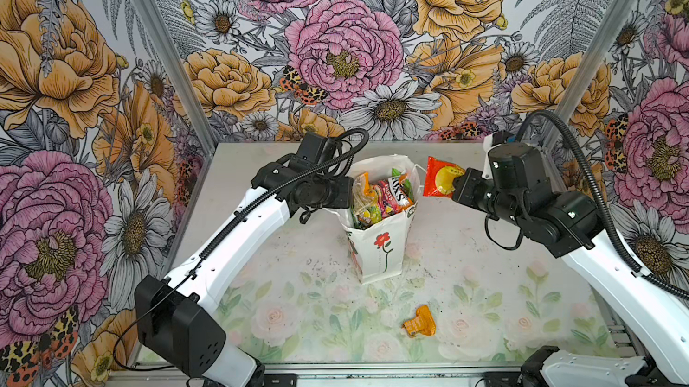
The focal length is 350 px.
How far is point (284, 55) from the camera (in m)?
1.008
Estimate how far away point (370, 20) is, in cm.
94.0
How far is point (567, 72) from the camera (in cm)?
107.0
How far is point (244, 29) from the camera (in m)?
0.943
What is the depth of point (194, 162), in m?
1.144
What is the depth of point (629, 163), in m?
0.903
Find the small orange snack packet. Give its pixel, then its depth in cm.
(423, 324), 83.8 cm
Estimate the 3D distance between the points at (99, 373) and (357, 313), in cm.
55.9
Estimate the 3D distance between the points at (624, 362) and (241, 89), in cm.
110.3
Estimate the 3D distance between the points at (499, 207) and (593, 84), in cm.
74.8
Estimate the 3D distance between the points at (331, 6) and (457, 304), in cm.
82.2
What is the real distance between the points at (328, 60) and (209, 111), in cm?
44.2
